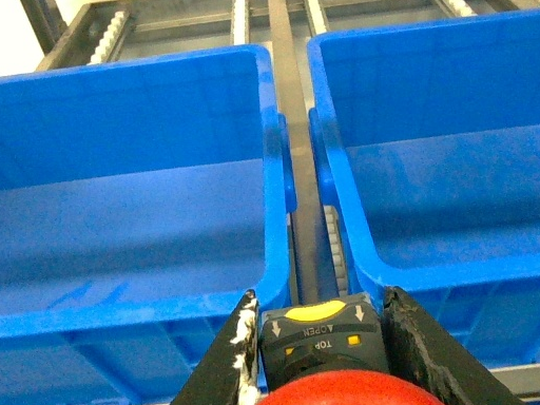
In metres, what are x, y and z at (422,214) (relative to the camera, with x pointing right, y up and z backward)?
(0.173, -0.014, -0.478)

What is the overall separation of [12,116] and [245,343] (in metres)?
0.54

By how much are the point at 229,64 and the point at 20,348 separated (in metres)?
0.33

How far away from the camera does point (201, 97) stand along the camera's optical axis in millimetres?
493

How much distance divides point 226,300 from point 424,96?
0.38 metres

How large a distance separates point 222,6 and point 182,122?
2.108ft

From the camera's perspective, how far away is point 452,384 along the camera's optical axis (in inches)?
2.59

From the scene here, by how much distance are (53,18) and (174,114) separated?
60.8cm

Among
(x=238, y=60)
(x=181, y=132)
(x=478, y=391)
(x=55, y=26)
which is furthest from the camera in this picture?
(x=55, y=26)

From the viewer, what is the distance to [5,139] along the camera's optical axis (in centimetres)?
53.3

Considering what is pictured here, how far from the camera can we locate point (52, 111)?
505mm

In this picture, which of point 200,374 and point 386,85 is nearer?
point 200,374

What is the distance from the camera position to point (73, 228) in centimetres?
53.2

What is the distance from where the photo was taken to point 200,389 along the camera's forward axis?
6.8 cm

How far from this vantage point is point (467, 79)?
1.614 feet

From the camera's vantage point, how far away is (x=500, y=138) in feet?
1.77

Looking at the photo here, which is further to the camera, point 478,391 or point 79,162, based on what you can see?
point 79,162

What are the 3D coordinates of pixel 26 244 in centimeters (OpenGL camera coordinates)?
(-29.4, -5.1, -52.5)

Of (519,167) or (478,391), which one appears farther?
(519,167)

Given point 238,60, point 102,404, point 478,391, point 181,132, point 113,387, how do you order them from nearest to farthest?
point 478,391 < point 113,387 < point 102,404 < point 238,60 < point 181,132

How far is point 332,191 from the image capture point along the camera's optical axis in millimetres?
332

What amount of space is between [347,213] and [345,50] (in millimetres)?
246

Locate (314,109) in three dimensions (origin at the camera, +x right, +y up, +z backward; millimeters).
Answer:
(42, 87, -398)
